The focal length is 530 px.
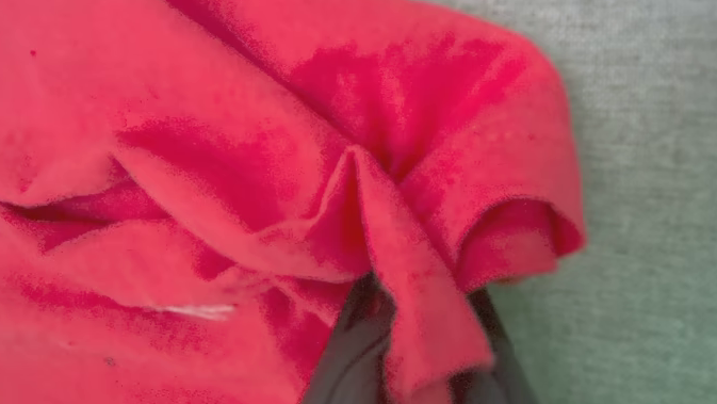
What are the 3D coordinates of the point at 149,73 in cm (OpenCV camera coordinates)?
(-4.3, -2.7, 11.3)

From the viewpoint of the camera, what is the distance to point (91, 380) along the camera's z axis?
144 mm

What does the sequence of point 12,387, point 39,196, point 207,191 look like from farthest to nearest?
point 12,387 > point 39,196 > point 207,191

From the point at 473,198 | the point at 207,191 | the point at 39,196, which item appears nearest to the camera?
the point at 473,198

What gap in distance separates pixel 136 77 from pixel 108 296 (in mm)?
54

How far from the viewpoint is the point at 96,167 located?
12.1cm

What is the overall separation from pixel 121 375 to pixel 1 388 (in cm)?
5.6

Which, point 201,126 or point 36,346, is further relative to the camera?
point 36,346

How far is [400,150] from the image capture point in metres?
0.099

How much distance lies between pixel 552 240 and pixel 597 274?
0.014 meters

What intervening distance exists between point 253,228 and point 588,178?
6.2 cm

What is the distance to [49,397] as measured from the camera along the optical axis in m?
0.155

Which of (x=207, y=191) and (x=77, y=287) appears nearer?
(x=207, y=191)

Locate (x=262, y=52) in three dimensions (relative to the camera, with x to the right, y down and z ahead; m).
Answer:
(-0.019, -0.029, 0.106)

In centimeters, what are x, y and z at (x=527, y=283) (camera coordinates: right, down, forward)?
(3.2, 1.5, 9.6)

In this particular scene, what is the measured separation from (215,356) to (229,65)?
0.205ft

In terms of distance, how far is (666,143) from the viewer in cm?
8.4

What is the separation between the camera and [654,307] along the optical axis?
8.7 centimetres

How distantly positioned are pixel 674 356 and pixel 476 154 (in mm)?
51

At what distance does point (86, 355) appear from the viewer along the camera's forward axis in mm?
141

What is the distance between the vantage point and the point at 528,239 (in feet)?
0.276

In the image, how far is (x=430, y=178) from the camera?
3.52 inches

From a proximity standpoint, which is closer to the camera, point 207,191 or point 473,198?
point 473,198
